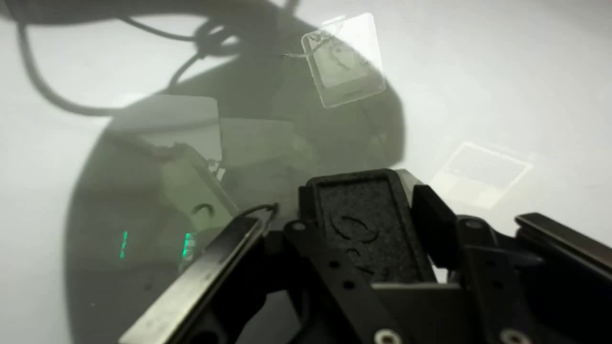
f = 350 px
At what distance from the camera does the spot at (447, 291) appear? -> 95 mm
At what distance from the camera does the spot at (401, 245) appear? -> 149 mm
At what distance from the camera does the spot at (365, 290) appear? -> 85 mm
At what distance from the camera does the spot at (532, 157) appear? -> 406 mm
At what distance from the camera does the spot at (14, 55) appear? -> 369 mm
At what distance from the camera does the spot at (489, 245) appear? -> 111 mm
